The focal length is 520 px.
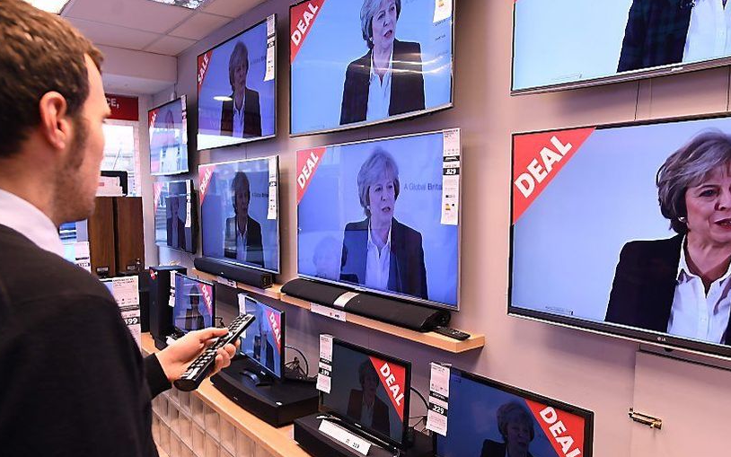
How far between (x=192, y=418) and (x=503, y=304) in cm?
212

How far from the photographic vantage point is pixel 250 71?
10.1 ft

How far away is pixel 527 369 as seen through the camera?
1.76 metres

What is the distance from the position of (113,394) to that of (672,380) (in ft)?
4.49

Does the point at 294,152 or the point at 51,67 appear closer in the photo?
the point at 51,67

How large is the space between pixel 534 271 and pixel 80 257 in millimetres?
3030

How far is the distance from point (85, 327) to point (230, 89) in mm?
2910

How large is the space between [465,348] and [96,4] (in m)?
2.95

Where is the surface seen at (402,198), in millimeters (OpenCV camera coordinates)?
(150, -118, 2054)

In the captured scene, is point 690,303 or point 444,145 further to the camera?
point 444,145

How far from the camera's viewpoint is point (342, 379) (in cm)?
212

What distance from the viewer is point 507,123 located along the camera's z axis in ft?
5.89

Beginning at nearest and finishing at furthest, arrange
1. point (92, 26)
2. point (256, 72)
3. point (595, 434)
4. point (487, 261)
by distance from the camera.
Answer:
point (595, 434)
point (487, 261)
point (256, 72)
point (92, 26)

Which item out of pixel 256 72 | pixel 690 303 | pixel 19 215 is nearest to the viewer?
pixel 19 215

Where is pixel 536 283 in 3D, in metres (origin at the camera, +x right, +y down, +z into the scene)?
(0.53, 0.17, 1.60)

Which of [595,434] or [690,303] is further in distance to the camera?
[595,434]

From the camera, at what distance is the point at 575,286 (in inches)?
59.0

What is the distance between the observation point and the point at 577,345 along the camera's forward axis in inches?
63.3

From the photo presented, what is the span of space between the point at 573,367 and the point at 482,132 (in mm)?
866

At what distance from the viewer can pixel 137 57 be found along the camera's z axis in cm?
418

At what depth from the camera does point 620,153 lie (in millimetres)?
1384

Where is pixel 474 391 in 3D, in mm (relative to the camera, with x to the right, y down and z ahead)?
(347, 517, 1631)

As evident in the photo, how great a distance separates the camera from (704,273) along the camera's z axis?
1.23m
